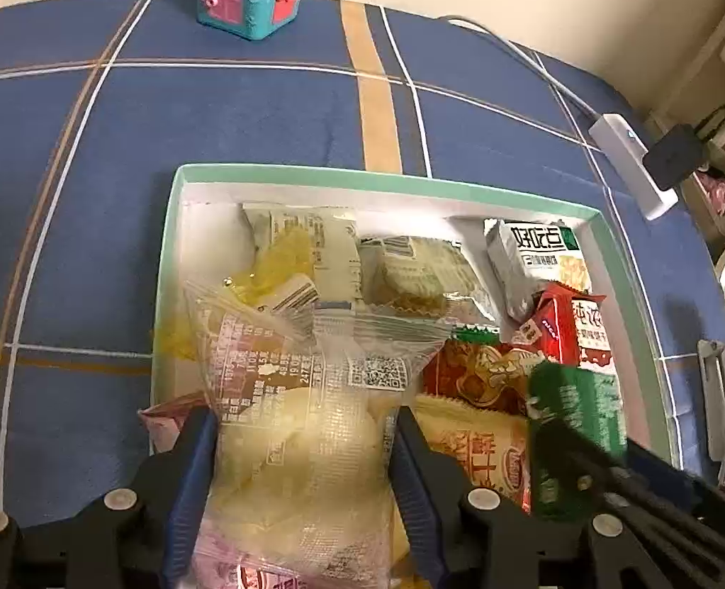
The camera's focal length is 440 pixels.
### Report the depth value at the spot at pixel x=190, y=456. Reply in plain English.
Around 8.7 cm.

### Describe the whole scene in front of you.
You are looking down at an open box with a pale green rim, filled with assorted wrapped snacks, on a blue surface with white and tan lines. Your dark gripper fingers are on either side of a clear plastic package with pale contents. A white power strip with a black plug in it lies to the right, and part of a turquoise and pink object shows at the top.

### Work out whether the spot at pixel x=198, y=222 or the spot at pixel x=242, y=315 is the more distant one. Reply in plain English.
The spot at pixel x=198, y=222, by depth.

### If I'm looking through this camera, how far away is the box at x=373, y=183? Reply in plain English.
It's 24.2 cm away.

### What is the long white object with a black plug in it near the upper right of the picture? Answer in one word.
Powerstrip

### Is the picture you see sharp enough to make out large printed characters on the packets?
Yes, the image is a little soft and grainy, but large printed characters on some packets are readable.

